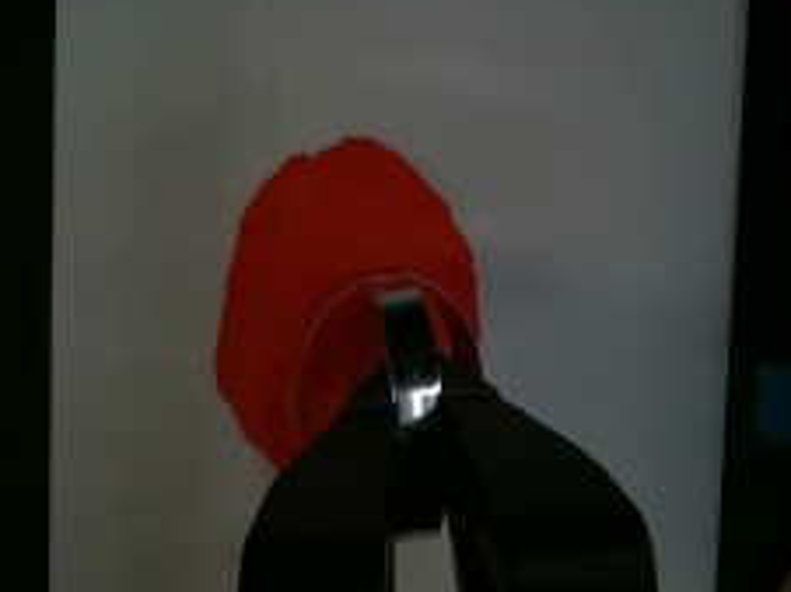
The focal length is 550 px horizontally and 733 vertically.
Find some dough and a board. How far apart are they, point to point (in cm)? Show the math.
Dough: at (316, 292), depth ~ 21.7 cm
Board: at (148, 82), depth ~ 22.0 cm
Gap in the image plane ~ 9.4 cm
Depth gap = 22.0 - 21.7 = 0.3 cm
Distance = sqrt(gap in the image plane**2 + depth gap**2) = sqrt(9.4**2 + 0.3**2) = 9.4 cm
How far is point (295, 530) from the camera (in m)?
0.075
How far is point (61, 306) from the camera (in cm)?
22.0
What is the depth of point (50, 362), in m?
0.220
